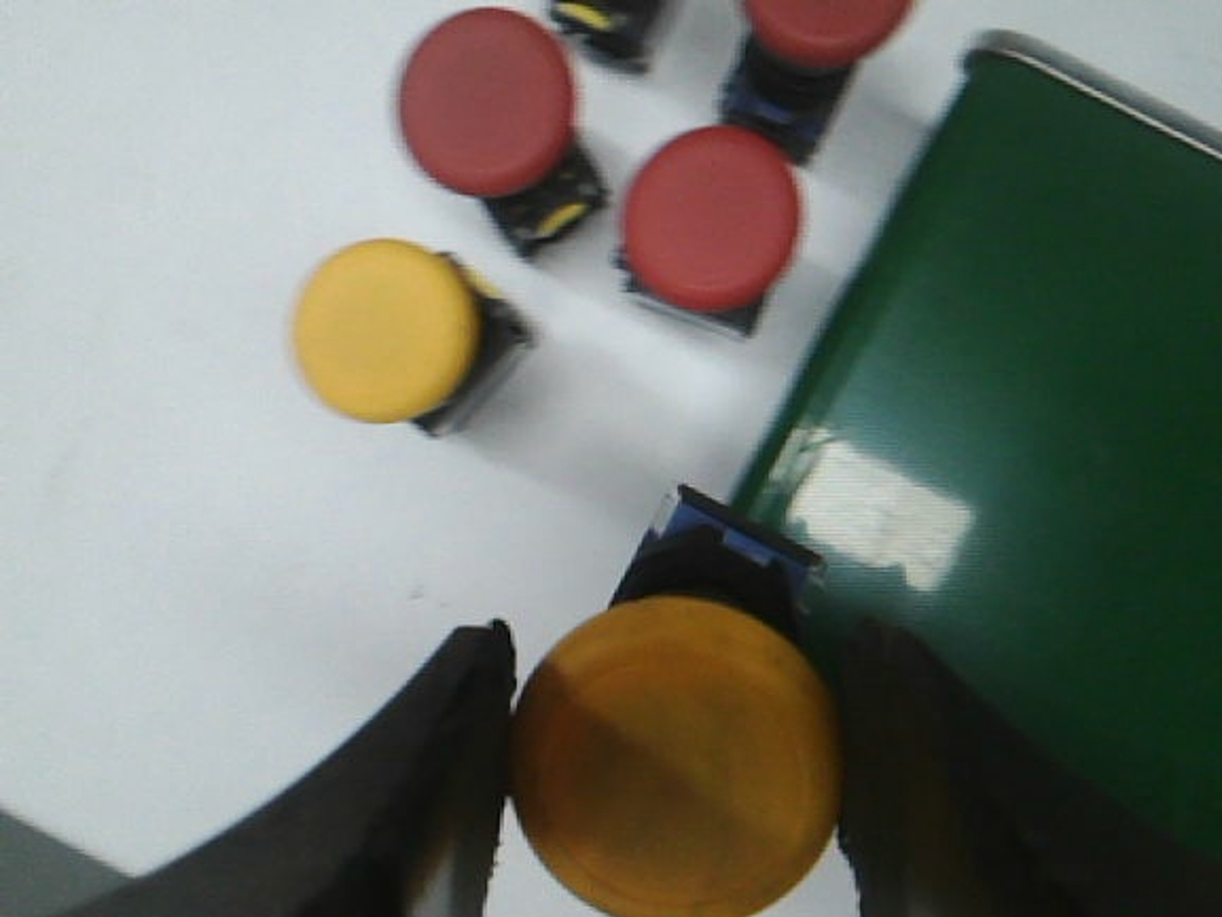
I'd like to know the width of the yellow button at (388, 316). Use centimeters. 3.7
